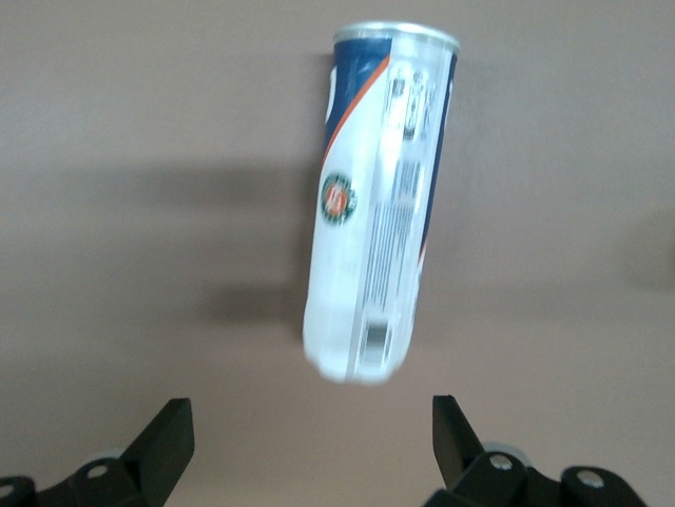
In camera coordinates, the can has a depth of 9.0 inches.
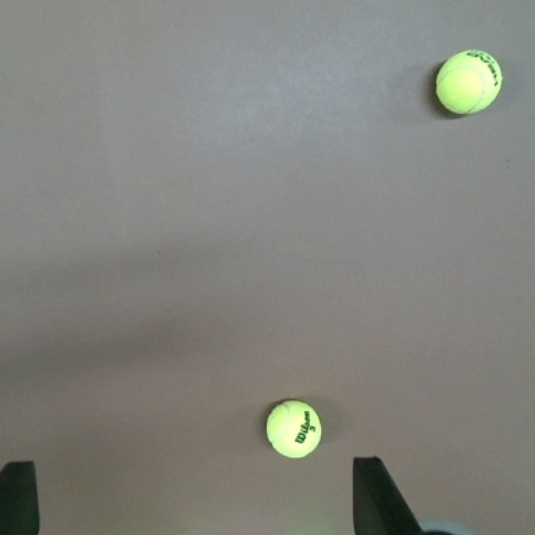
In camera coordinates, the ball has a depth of 25.5 inches.
